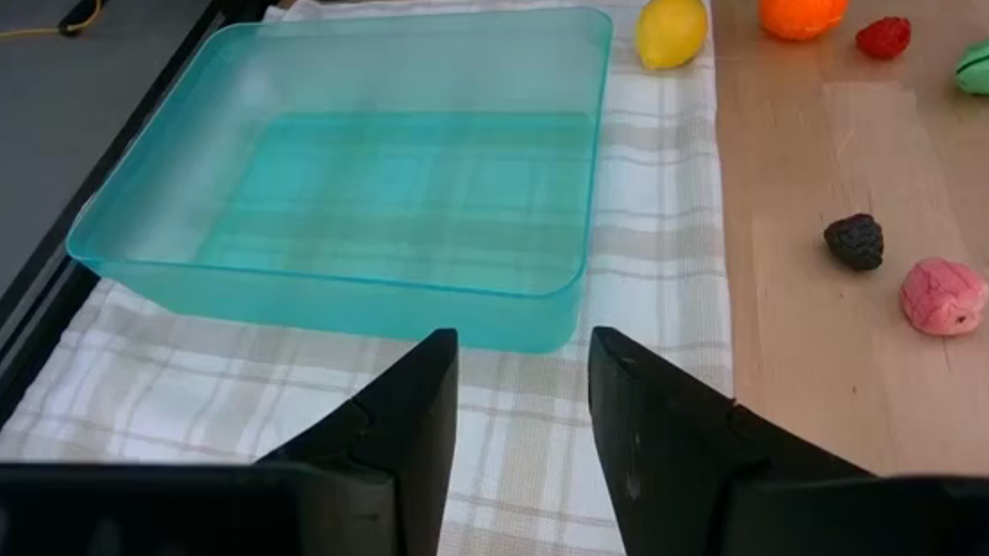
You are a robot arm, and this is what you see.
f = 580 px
In physical terms, which is narrower: the lemon or the teal tupperware?
(A) the teal tupperware
(B) the lemon
B
Which horizontal direction should the lemon be moved so that it is in the centre of the image, not off to one side?
(A) left
(B) right
A
To get to the lemon, must the teal tupperware move right or left in the picture?
(A) right
(B) left
A
